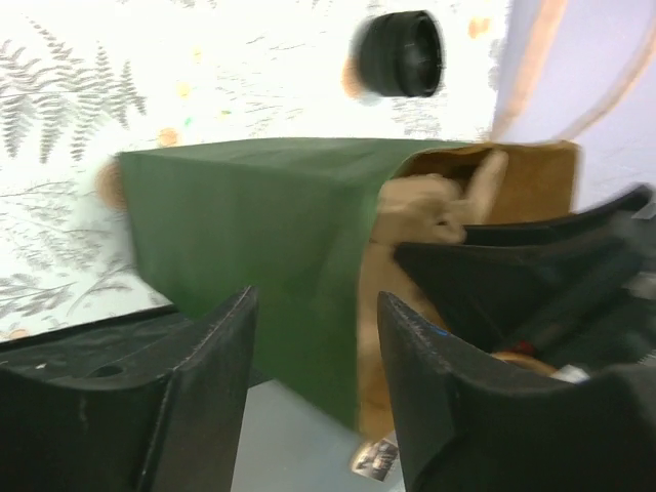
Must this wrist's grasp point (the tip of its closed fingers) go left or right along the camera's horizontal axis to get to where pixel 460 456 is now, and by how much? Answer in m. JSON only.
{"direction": "right", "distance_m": 0.024}

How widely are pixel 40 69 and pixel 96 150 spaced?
0.206 feet

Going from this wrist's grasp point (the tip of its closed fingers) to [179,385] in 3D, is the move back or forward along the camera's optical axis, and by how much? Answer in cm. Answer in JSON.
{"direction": "back", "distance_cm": 7.9}

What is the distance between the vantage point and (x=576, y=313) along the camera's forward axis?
168 mm

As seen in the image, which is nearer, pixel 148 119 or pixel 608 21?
pixel 148 119

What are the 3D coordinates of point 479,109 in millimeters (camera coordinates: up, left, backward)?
(242, -274, -688)

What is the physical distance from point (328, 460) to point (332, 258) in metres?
0.583

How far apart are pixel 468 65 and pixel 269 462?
2.180 feet

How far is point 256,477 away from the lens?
20.96 inches

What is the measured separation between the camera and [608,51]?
619 millimetres

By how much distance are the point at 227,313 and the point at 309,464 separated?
1.899ft

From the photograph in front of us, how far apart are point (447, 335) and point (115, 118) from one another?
31.5cm

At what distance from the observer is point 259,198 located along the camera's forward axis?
19.2 centimetres

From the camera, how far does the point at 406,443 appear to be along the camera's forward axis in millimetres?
102

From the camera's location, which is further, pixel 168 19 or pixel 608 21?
pixel 608 21

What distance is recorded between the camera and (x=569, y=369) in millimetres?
180

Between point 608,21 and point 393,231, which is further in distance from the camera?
point 608,21

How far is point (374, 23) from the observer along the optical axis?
0.449 m

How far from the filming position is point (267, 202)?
0.188m

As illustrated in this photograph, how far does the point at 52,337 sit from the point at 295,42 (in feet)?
1.161

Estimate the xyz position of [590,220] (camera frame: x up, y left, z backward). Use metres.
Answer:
(0.014, -0.136, -0.200)

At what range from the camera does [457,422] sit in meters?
0.064

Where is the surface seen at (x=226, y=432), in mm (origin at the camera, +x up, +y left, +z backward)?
(-48, 25, -105)

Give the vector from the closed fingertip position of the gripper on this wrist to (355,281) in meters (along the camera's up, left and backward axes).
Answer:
(0.006, -0.015, -0.004)

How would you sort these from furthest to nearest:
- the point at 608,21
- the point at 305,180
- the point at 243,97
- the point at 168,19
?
the point at 608,21, the point at 243,97, the point at 168,19, the point at 305,180

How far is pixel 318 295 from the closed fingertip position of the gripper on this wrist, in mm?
22

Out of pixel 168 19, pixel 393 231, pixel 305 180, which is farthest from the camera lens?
pixel 168 19
